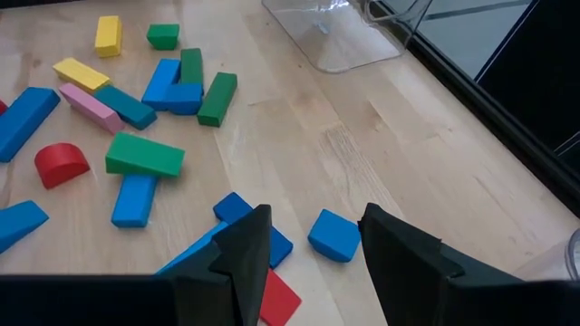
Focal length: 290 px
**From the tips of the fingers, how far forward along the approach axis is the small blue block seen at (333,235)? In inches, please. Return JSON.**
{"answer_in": 4.1}

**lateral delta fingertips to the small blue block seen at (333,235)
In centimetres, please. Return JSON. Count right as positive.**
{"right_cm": 2.3}

